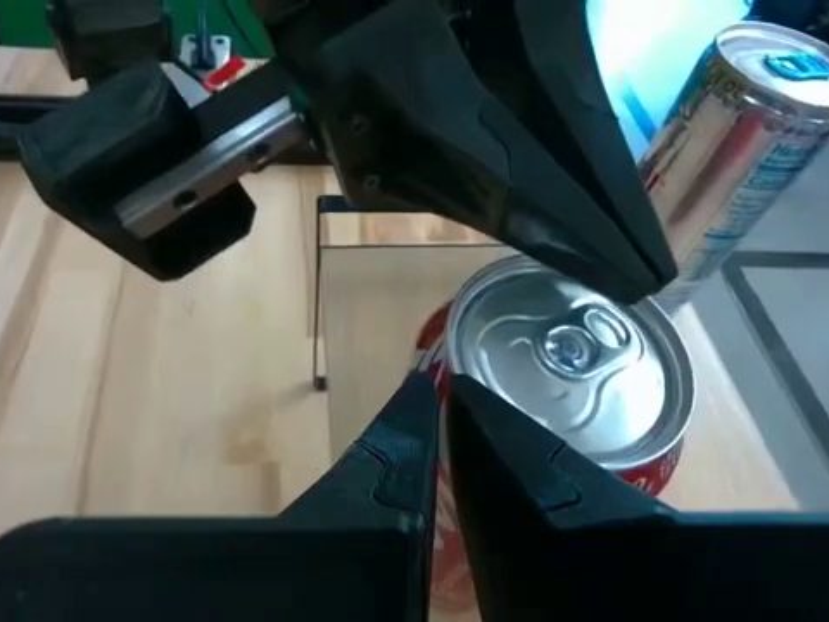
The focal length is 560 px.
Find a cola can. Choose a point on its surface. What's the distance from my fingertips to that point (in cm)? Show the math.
Where the fingertips would meet: at (453, 401), depth ≈ 10.9 cm
Cola can: at (776, 87), depth ≈ 18.4 cm
Ahead = object depth − fingertip depth = 18.4 − 10.9 = 7.5 cm
Right of the fingertips ≈ 11.5 cm
Down from the fingertips ≈ -9.1 cm
Straight-line distance = √(ahead² + right² + down²) = √(7.5² + 11.5² + (-9.1)²) = 16.5 cm
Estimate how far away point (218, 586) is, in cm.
3.4
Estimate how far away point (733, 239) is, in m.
0.23
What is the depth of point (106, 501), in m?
0.34
